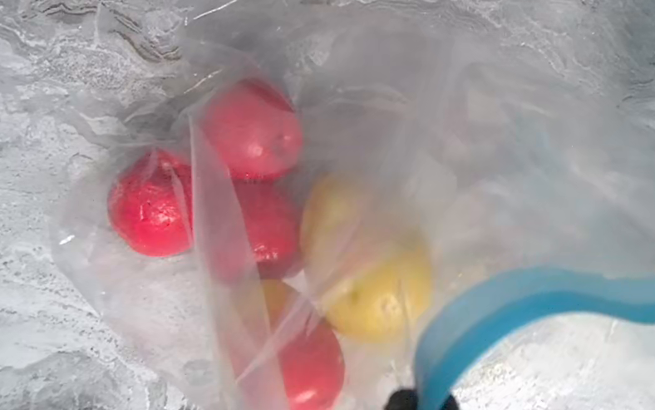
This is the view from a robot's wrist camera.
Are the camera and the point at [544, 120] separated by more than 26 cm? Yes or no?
yes
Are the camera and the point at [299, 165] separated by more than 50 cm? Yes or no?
no
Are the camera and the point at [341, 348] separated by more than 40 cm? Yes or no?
no
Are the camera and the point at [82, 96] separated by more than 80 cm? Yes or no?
no
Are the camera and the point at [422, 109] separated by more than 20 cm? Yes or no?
yes
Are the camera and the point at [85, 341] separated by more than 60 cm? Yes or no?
no
